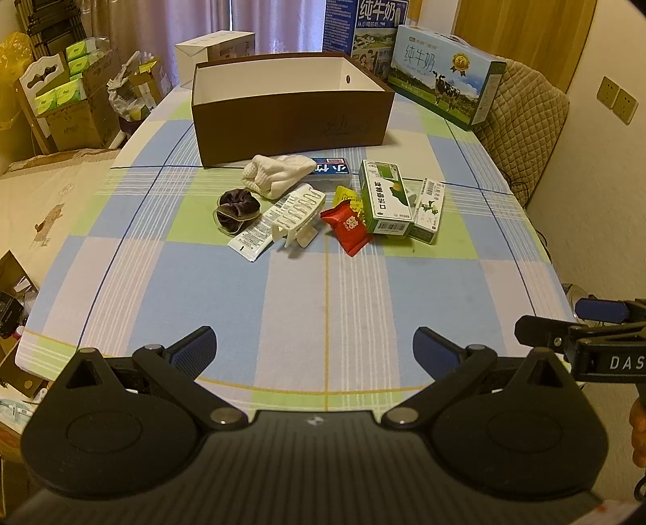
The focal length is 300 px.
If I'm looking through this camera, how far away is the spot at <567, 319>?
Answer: roughly 329 mm
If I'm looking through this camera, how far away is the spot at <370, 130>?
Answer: roughly 513 mm
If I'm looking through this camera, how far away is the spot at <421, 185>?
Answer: roughly 487 mm
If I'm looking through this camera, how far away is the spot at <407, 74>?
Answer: roughly 672 mm
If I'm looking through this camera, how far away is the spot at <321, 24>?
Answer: roughly 1254 mm
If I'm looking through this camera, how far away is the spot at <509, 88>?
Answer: roughly 668 mm
